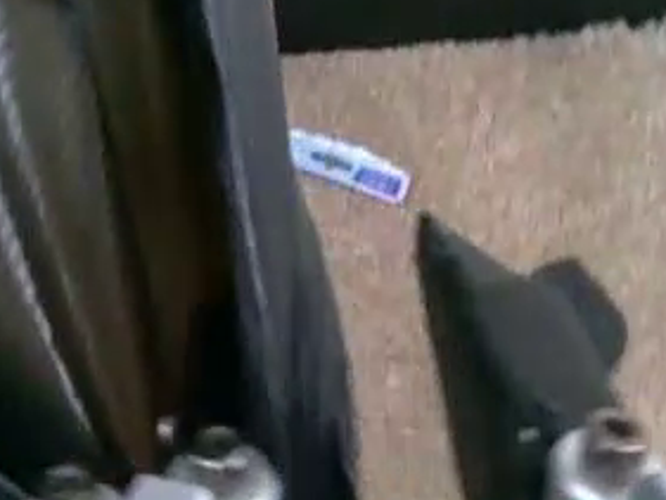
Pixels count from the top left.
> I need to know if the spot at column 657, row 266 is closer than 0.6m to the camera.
Yes.
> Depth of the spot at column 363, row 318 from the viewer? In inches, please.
18.0in.
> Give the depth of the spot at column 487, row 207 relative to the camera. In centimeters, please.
47.8cm.
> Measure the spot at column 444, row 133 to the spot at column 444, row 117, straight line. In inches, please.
0.4in.
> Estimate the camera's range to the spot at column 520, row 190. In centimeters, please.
48.0cm.
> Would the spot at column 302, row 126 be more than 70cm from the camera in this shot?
No.
